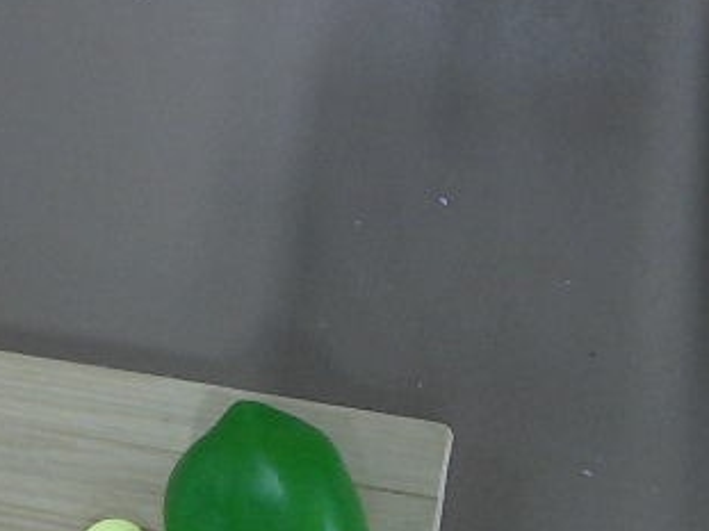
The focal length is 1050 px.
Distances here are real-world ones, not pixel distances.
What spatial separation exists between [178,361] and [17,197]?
7.6cm

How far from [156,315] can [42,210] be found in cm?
5.2

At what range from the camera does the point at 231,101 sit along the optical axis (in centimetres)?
34.2

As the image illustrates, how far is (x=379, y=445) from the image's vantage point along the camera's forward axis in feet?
0.995

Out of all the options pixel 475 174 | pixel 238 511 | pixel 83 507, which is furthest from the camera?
pixel 475 174

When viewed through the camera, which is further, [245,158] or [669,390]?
[245,158]

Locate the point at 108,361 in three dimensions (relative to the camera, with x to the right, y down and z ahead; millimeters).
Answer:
(-76, 29, 332)

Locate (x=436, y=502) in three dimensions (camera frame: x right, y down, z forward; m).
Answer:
(0.023, 0.066, 0.300)

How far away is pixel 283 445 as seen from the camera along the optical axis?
271 mm

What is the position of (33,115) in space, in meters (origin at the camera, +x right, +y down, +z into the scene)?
(-0.106, -0.050, 0.348)

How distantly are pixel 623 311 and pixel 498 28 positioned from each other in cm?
9.9

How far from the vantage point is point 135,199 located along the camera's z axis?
340 millimetres

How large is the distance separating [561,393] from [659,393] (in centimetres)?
2.9

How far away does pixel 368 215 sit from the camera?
332mm

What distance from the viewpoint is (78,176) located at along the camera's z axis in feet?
1.124

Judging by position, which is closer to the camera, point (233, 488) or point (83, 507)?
point (233, 488)

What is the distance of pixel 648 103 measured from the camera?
0.329 meters

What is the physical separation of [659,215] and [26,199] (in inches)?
7.92

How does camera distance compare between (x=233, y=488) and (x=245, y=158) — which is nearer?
(x=233, y=488)

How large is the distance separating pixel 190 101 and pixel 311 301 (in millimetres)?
78

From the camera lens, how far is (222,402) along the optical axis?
311 mm

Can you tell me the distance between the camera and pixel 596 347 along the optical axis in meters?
0.319

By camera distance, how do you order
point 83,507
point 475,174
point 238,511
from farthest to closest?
point 475,174, point 83,507, point 238,511
